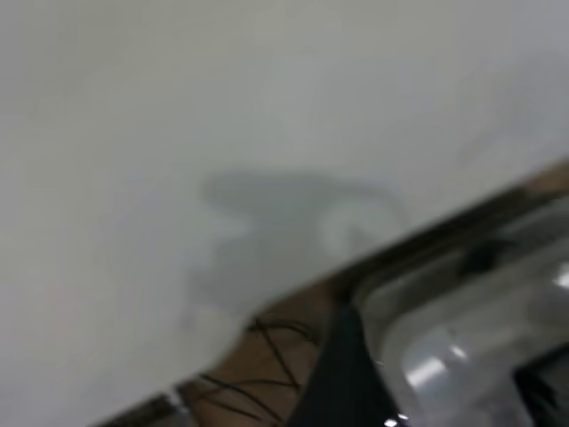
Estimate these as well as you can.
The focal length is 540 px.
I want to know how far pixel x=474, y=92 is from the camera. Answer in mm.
413 mm.
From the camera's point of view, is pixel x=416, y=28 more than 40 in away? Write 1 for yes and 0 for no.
0
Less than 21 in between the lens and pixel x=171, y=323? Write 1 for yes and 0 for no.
1
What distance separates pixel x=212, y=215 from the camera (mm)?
395 mm.
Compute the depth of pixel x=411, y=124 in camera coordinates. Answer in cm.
40.9 cm.
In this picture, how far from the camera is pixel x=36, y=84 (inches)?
15.0 in.
